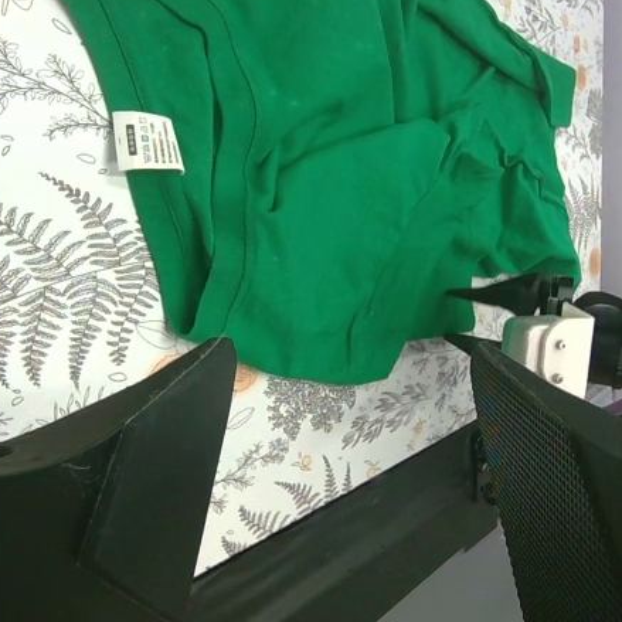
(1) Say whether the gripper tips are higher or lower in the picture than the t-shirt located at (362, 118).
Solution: lower
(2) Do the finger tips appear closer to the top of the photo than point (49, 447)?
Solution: yes
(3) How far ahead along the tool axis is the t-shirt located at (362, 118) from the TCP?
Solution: 0.255 meters
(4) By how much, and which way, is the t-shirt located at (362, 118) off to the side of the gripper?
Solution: 0.006 meters right
